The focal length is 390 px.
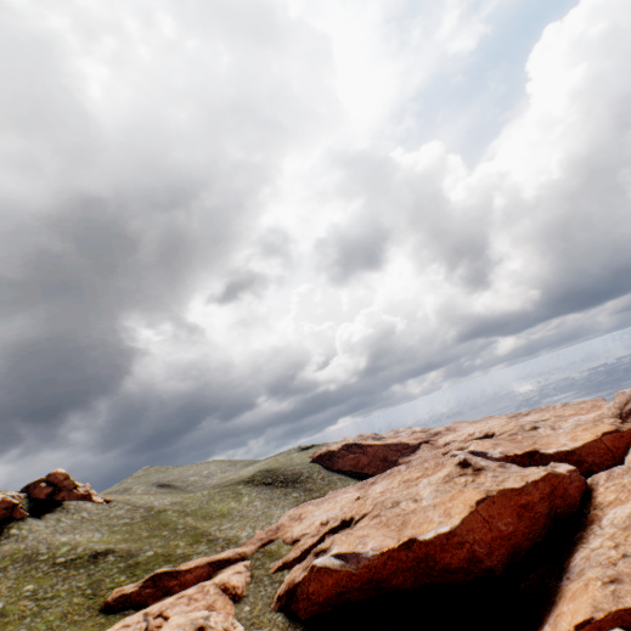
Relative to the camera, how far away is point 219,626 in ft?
118

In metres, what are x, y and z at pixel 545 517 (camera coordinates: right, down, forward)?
(28.90, 25.59, 45.37)

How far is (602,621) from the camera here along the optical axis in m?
27.2

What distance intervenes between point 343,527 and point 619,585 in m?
32.5

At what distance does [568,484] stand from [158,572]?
181 ft

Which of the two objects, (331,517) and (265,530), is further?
(265,530)

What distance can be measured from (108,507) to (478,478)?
6946 cm

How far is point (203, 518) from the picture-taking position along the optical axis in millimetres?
69907

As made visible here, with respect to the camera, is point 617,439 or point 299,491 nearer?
point 617,439

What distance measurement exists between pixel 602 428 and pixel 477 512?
35772mm

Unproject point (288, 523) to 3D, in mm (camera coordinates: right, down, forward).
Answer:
(-4240, 34916, 62907)

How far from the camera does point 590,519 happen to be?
43600 millimetres

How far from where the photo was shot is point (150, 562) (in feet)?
186

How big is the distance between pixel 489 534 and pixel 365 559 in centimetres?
1423

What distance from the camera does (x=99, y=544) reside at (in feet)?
205

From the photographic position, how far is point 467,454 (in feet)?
224

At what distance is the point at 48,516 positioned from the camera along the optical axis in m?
70.9

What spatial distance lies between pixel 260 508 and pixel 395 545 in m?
37.0

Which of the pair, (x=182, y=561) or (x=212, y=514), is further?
(x=212, y=514)

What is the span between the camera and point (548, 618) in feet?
107

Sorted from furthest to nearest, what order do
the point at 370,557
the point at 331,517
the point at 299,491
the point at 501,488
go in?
the point at 299,491 → the point at 331,517 → the point at 501,488 → the point at 370,557

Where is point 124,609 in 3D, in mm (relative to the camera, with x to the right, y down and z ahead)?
(-23104, 36229, 47030)

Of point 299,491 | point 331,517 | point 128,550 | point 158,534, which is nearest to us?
point 331,517
